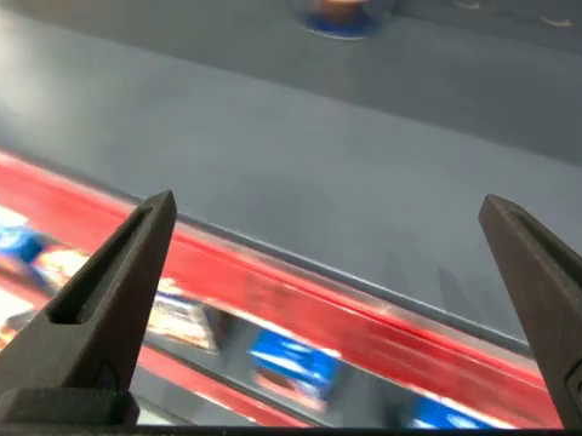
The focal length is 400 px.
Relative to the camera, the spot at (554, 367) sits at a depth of 8.4 centimeters.
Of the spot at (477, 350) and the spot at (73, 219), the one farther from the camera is the spot at (73, 219).
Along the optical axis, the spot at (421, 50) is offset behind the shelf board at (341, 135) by 6.3 centimeters.
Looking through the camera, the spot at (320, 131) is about 26.3 centimeters away.
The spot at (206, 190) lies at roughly 23.4 centimeters from the camera.
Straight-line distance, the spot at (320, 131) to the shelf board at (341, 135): 1.4 centimeters.
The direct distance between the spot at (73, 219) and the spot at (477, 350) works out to 24.7 centimeters.
